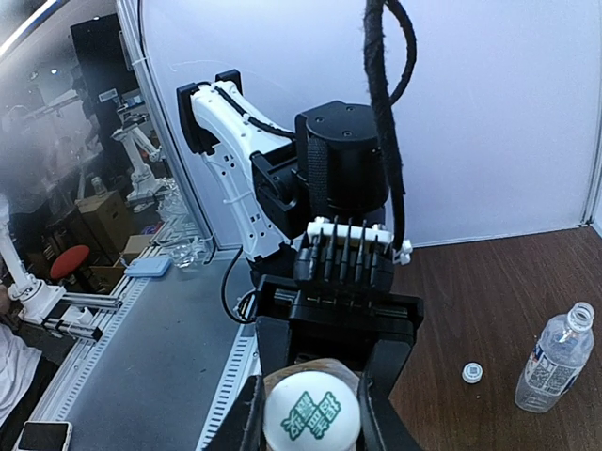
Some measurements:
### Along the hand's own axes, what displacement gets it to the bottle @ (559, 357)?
0.276 m right, 0.148 m down and 0.109 m forward

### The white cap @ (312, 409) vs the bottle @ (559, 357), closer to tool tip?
white cap

